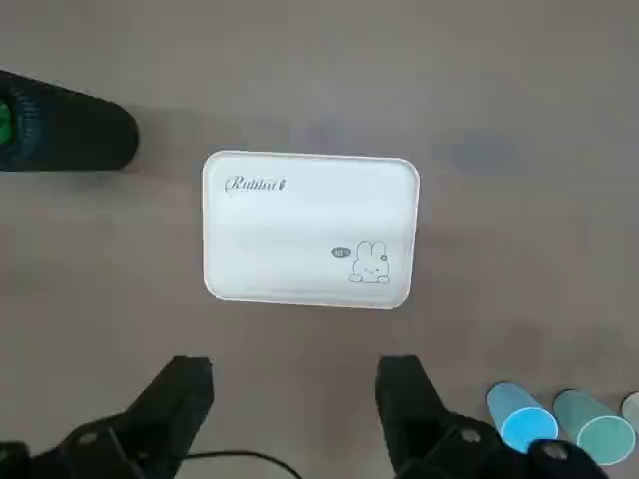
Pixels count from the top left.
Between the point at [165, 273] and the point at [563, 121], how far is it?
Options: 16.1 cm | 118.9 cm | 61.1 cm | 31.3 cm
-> 61.1 cm
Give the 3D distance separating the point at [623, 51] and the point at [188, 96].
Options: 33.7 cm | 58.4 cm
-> 58.4 cm
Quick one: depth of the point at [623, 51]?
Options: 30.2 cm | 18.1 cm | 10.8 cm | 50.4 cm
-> 50.4 cm
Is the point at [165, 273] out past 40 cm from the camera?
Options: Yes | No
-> Yes
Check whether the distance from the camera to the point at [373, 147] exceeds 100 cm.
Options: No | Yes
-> No
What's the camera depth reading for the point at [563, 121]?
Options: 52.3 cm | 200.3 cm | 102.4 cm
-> 52.3 cm
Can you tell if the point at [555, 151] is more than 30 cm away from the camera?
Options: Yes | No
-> Yes
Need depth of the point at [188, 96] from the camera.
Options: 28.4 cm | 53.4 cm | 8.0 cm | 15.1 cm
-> 53.4 cm
